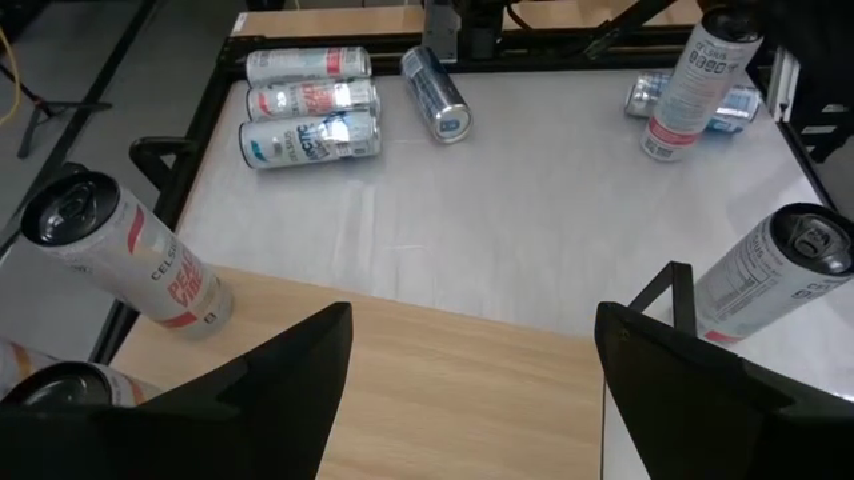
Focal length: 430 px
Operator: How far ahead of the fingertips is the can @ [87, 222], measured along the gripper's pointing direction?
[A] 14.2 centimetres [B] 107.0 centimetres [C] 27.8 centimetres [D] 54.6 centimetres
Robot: [A] 14.2 centimetres
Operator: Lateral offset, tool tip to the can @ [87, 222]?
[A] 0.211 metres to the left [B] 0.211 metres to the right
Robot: [A] 0.211 metres to the left
